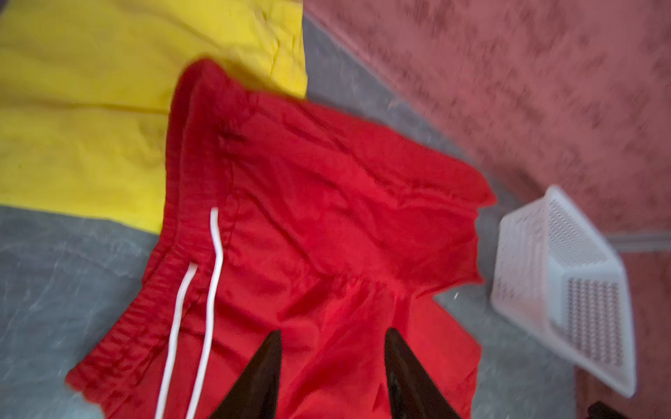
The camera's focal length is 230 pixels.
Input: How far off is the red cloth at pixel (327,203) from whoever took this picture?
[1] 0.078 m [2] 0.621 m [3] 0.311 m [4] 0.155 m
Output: 3
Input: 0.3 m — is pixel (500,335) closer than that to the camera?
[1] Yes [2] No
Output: 2
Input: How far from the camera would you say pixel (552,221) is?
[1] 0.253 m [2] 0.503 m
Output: 2
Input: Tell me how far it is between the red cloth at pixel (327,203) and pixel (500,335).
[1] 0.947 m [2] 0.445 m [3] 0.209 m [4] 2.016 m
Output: 2
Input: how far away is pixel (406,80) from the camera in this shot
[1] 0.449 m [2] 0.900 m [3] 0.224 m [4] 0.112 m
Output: 1
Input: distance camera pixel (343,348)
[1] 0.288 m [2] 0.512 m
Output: 1
